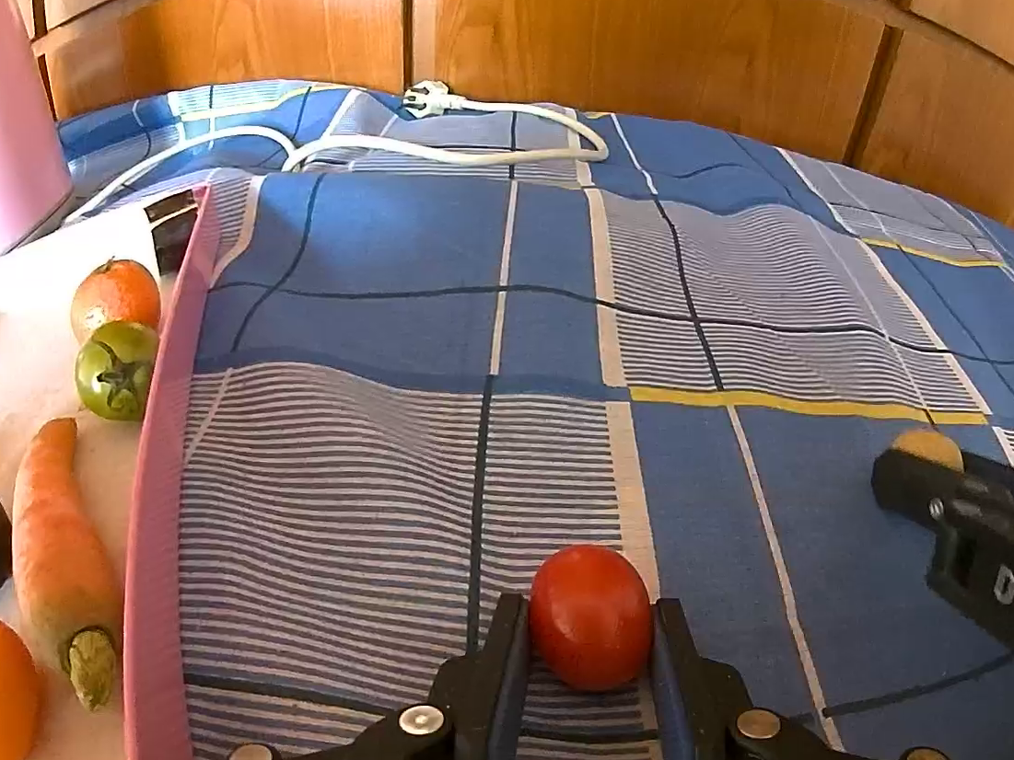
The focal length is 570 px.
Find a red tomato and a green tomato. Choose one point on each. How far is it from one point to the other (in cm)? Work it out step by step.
Red tomato: pixel (591, 630), depth ≈ 10.7 cm
Green tomato: pixel (117, 370), depth ≈ 12.2 cm
Gap in the image plane ≈ 15.0 cm
Depth gap = 12.2 - 10.7 = 1.5 cm
Distance = √(gap in the image plane² + depth gap²) = √(15.0² + 1.5²) = 15.1 cm
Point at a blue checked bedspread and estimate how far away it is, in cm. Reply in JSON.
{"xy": [425, 340], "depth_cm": 18.5}
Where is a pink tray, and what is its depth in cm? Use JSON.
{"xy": [158, 488], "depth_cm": 11.1}
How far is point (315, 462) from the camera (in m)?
0.145
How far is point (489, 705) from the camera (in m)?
0.081
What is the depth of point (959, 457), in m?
0.157
